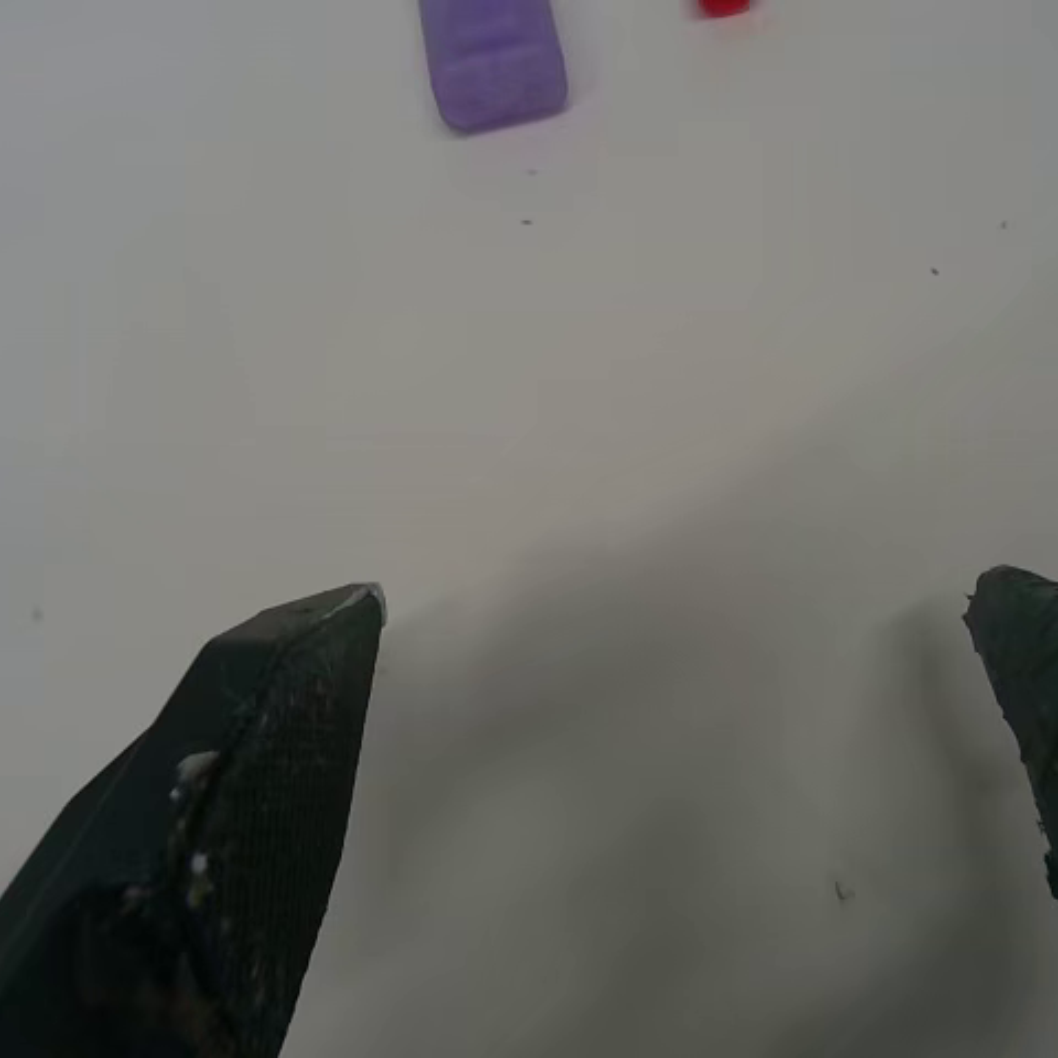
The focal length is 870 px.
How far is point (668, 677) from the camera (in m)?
0.12
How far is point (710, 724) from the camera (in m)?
0.12
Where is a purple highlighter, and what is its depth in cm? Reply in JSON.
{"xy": [492, 49], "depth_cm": 17.2}
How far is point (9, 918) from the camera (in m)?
0.06
